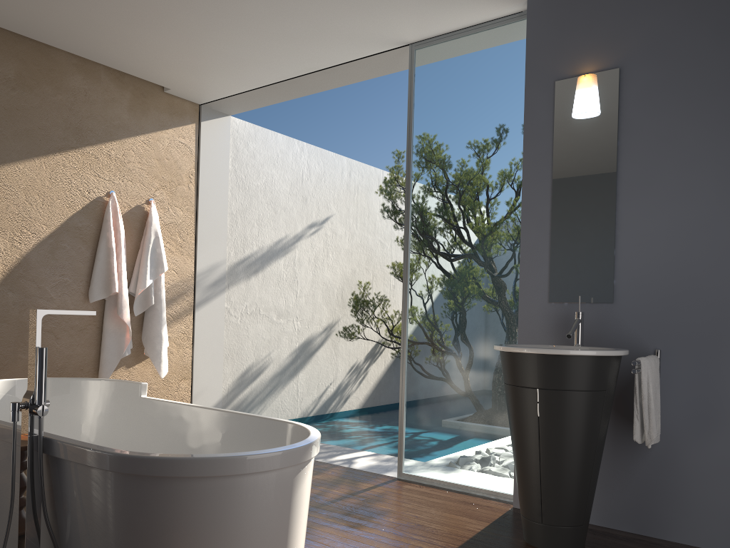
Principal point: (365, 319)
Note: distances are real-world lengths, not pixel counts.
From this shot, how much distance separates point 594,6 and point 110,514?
11.4 ft

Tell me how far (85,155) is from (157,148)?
26.4 inches

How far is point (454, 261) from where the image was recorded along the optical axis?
13.6ft

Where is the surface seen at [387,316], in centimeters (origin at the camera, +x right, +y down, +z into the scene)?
(26, -4, 737)

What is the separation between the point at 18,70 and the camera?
4481mm

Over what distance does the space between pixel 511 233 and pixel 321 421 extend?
3.79 metres

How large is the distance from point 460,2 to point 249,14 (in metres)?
1.32

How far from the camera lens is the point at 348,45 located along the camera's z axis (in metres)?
4.41

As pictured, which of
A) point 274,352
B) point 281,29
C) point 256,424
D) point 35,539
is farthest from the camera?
point 274,352

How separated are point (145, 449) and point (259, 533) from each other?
1.43 m

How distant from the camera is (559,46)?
11.9 feet

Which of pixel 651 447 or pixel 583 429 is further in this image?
pixel 651 447

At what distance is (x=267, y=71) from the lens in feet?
16.1

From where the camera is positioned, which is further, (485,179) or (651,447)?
(485,179)

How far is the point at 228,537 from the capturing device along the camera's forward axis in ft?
6.67

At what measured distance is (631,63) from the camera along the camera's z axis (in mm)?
3370

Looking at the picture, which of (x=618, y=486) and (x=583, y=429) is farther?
(x=618, y=486)

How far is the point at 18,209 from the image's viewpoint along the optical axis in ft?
14.8

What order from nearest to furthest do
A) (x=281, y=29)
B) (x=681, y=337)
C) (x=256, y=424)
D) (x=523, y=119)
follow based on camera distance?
(x=256, y=424), (x=681, y=337), (x=523, y=119), (x=281, y=29)

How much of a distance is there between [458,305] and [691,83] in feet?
5.81

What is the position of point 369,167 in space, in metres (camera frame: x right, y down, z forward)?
(0.06, -1.88, 7.79)

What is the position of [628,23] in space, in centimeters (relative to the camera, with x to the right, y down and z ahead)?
(141, -159, 338)

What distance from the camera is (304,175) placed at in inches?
270
